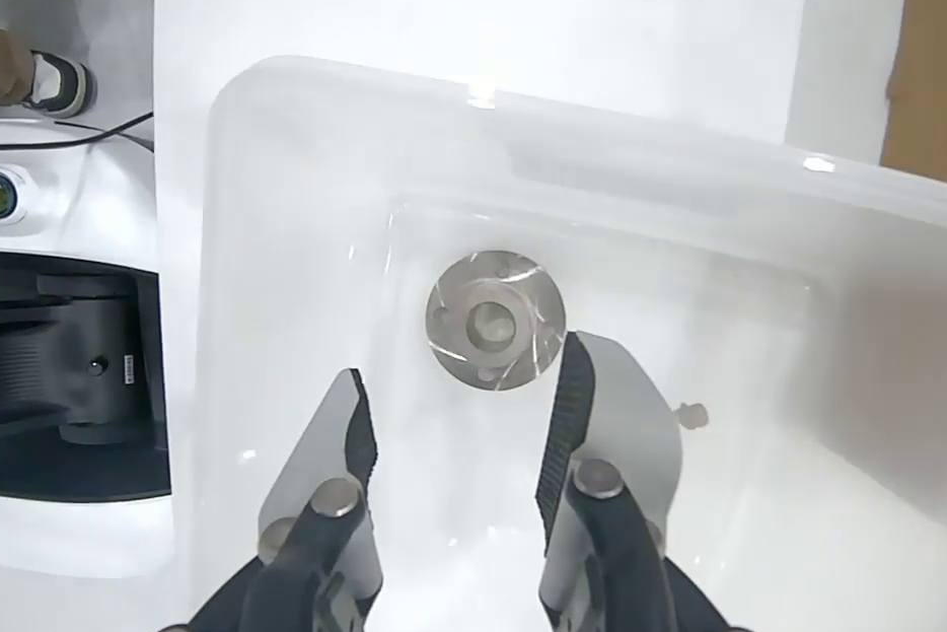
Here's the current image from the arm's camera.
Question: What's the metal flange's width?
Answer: 57 millimetres.

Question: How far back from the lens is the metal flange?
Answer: 195 millimetres.

